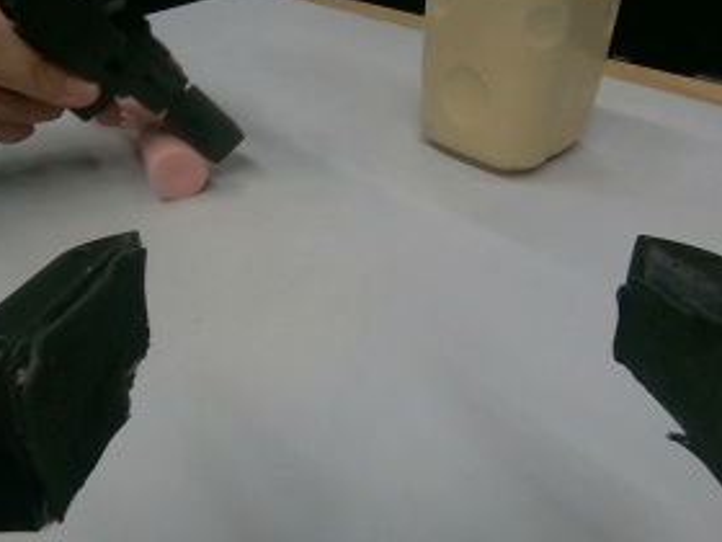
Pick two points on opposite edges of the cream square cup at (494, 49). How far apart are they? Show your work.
Actual size ≈ 9.9 cm
Edges: (423, 42), (605, 62)
Apparent size = √((605 − 423)² + (62 − 42)²) = 183 px
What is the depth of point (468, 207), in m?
0.29
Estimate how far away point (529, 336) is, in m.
0.22
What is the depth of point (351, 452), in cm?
18.2
